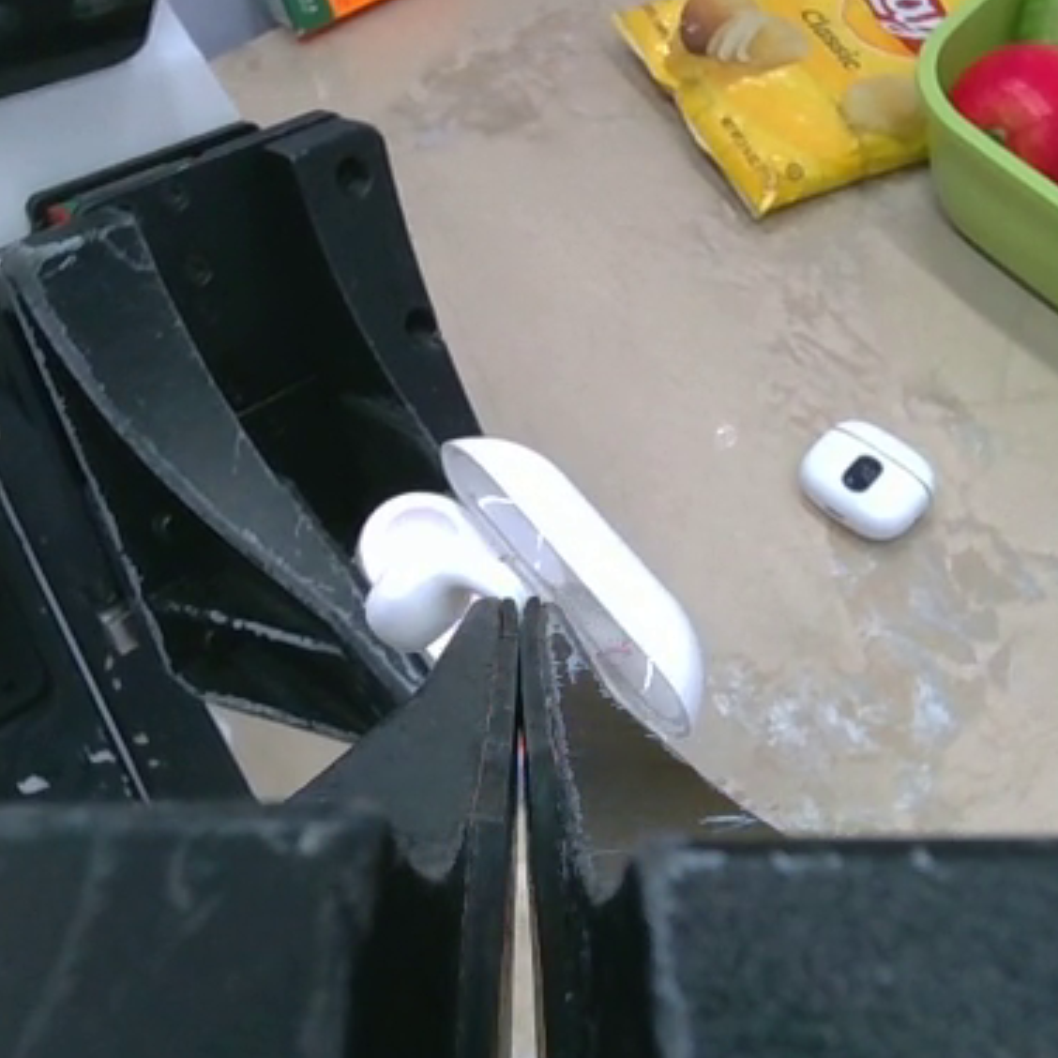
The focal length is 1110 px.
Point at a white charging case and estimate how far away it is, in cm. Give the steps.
Pixel: (519, 536)
Endpoints: (372, 518), (688, 620)
Apparent span = sqrt((688 - 372)^2 + (620 - 518)^2) = 332 px
Actual span: about 5.9 cm
Depth = focal length * actual span / apparent span = 1110 * 5.9 / 332 = 19.7 cm
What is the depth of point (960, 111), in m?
0.512
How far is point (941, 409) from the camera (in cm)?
50.8
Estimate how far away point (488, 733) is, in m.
0.096
